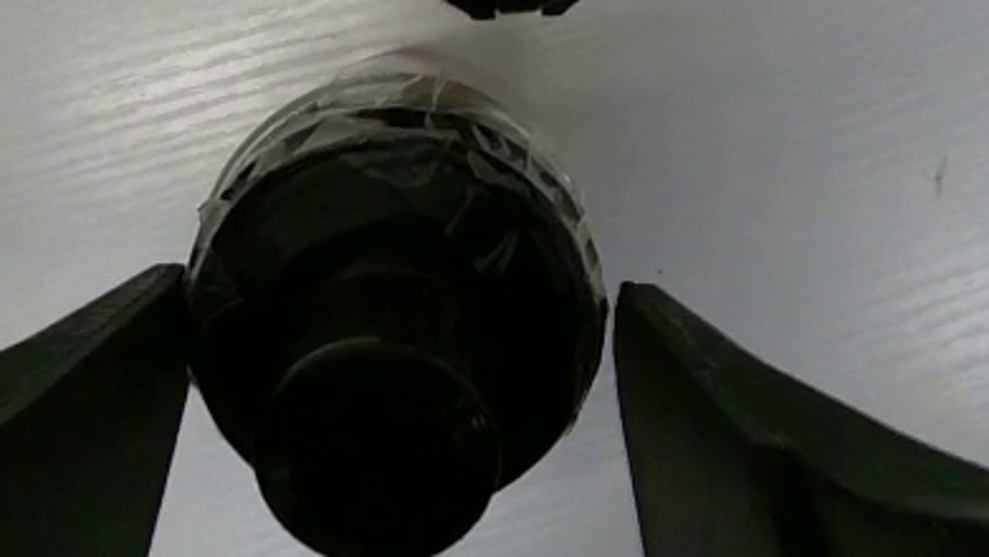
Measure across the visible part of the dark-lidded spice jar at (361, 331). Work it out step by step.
Physical span ~ 5.7 cm
Opposite edges: (239, 454), (543, 149)
Apparent span = sqrt((543 - 239)**2 + (454 - 149)**2) = 431 px
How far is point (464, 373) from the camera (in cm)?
10.8
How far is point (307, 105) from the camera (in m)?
0.15
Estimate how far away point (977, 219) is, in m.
0.24
